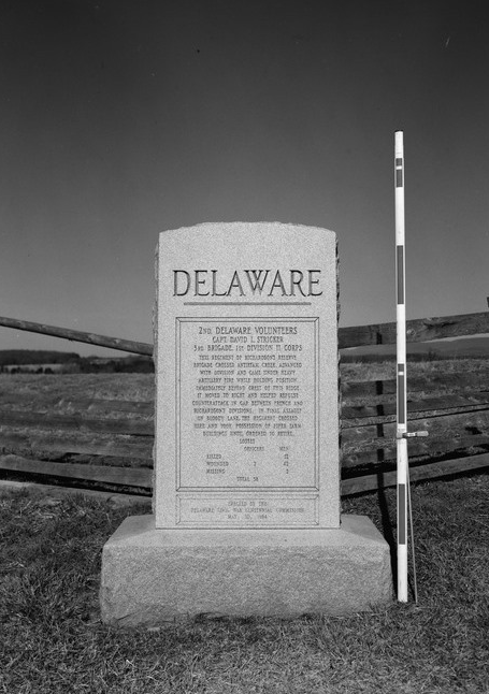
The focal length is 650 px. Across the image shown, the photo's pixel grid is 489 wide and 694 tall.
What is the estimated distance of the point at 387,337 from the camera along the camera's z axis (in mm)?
6647

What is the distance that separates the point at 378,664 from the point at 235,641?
80cm

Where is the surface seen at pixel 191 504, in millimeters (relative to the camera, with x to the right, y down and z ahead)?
(-349, 1044, 4317)

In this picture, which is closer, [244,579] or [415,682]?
[415,682]

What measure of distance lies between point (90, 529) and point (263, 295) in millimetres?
2960

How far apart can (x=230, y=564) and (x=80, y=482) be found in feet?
14.1

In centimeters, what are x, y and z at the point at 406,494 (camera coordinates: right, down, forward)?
(103, 93, 412)

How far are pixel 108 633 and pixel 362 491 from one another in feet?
12.0

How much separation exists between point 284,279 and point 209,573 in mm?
1929

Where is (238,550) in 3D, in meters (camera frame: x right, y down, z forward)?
(-0.04, 1.25, 4.01)

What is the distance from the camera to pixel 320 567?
4.01 metres

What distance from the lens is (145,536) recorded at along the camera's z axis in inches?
163

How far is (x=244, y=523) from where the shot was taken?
4.31m

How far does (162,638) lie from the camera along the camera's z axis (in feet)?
12.4

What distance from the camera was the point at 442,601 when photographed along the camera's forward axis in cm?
405

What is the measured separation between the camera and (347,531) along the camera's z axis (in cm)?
422

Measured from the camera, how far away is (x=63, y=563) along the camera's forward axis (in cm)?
493

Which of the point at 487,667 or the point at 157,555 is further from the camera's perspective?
the point at 157,555

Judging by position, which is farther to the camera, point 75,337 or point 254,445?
point 75,337

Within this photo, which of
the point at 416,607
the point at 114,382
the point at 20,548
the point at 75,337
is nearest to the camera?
the point at 416,607

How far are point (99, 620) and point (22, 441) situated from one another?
13.5 feet

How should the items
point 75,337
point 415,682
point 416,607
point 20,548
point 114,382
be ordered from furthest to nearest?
point 114,382, point 75,337, point 20,548, point 416,607, point 415,682

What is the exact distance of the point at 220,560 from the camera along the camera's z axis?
4014mm
